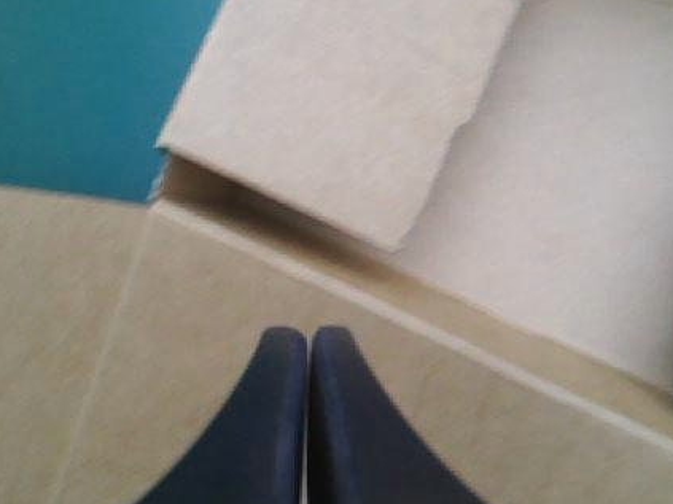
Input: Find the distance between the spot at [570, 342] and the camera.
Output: around 35.7 cm
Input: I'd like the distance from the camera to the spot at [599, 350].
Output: around 35.5 cm
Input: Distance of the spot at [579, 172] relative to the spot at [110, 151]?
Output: around 22.7 cm
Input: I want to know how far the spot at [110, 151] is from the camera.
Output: around 38.9 cm
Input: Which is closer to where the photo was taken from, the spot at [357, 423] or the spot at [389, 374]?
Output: the spot at [357, 423]
